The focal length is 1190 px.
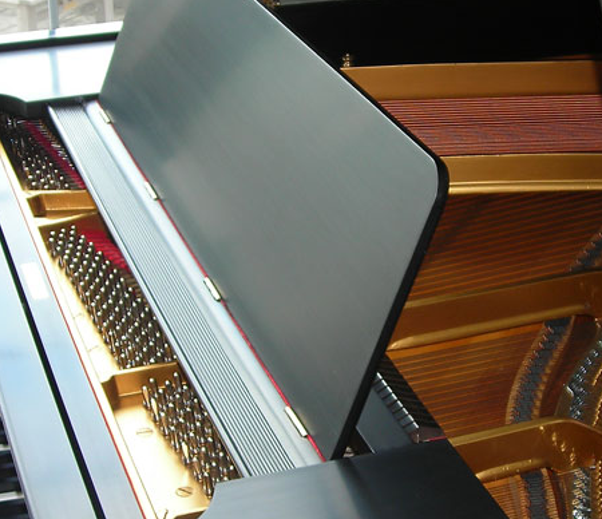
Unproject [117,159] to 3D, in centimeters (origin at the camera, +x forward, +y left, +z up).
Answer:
(231, 35, 19)

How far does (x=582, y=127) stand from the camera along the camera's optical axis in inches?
102

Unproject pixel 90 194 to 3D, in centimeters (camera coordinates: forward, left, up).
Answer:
(222, 39, 12)

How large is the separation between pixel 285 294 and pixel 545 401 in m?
0.49

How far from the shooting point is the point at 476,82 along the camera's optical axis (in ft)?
8.90

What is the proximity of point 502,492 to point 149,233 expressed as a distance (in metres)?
0.78

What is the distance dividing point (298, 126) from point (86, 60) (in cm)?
120

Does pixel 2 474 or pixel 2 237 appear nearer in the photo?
pixel 2 474

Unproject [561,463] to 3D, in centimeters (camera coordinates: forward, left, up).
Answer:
(168, -37, -29)

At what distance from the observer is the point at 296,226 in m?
1.69

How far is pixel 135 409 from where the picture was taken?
1733 mm

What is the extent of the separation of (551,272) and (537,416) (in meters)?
0.50

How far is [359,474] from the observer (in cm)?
142

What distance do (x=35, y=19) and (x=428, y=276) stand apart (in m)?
3.05

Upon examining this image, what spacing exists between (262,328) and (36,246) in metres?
0.62

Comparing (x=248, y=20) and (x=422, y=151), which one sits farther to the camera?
(x=248, y=20)

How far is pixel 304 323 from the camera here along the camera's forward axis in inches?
62.4

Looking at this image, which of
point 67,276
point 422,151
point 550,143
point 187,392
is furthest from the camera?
point 550,143

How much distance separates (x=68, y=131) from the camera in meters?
2.45

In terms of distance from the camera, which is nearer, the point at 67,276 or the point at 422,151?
the point at 422,151

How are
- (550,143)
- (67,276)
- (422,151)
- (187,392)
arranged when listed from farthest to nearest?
(550,143), (67,276), (187,392), (422,151)

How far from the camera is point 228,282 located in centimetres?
181

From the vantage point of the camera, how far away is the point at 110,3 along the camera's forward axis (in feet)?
16.3
